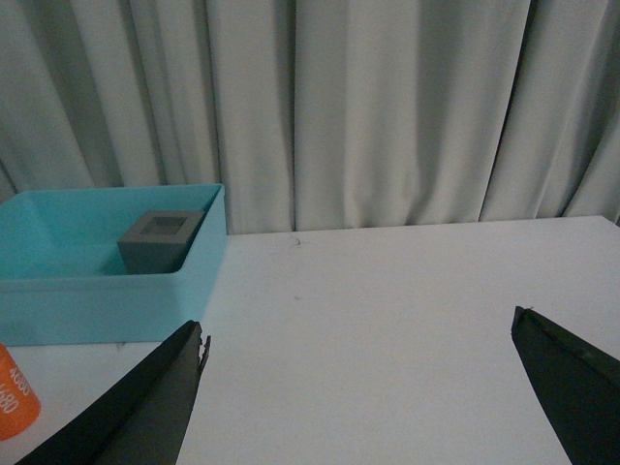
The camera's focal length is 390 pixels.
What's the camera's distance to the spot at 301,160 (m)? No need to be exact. 0.58 m.
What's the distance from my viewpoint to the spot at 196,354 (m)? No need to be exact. 0.10 m.
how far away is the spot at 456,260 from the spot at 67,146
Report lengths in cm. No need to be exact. 60 cm.
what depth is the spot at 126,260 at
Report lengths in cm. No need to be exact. 50 cm.
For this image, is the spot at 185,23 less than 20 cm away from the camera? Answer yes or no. No.
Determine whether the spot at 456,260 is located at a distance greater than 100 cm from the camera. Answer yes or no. No.
